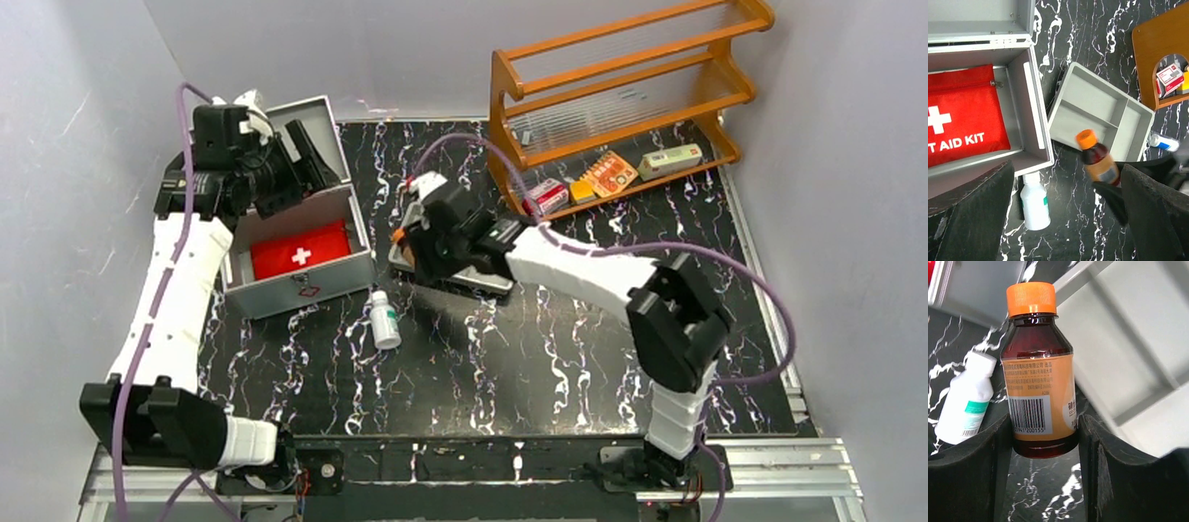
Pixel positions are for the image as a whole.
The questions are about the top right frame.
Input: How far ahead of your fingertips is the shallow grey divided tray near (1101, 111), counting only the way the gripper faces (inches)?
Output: 10.5
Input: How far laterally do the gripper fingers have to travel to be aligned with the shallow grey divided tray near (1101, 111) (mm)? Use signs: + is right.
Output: 69
